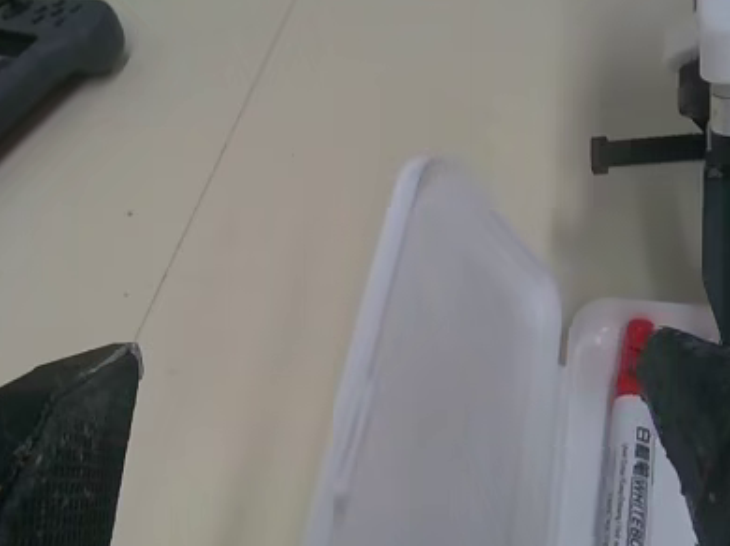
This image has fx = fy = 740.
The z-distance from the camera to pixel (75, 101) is 43.8 centimeters.
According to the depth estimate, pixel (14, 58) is 41.9 centimeters from the camera.
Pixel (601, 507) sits 23.6 centimeters from the camera.
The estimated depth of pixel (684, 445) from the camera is 9.0 centimeters.
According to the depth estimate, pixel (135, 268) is 34.5 centimeters from the camera.
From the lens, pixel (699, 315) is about 26.0 centimeters away.
